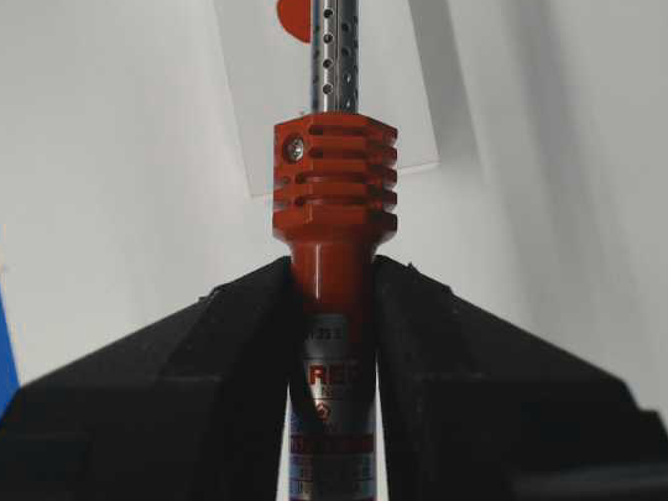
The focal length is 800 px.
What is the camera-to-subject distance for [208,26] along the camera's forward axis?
0.805 feet

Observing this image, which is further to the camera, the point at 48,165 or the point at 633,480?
the point at 48,165

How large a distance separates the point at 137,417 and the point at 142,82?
18.5 centimetres

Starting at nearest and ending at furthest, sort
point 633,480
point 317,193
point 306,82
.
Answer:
1. point 633,480
2. point 317,193
3. point 306,82

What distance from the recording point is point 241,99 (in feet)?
0.75

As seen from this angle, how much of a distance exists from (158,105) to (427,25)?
0.09 m

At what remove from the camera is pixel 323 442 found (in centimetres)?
14.1

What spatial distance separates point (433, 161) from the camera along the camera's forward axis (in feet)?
0.74

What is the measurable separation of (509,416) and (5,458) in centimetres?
4.6

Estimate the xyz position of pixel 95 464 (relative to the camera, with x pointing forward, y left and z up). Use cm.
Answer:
(7.1, 2.1, -1.9)

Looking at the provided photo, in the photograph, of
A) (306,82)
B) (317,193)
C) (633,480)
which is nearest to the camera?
(633,480)

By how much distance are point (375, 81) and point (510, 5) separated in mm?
52

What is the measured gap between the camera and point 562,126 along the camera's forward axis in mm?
241

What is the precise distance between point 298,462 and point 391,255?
0.11 m

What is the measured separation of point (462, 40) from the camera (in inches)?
9.57

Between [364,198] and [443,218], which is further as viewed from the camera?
[443,218]

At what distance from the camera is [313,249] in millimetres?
147

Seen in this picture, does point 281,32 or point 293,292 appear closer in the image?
point 293,292

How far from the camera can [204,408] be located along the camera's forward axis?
0.256 ft

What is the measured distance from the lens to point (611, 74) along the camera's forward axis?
0.793ft

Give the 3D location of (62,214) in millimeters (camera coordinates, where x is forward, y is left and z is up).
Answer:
(245, 83, 11)

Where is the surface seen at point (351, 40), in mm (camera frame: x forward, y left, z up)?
(155, -3, 41)
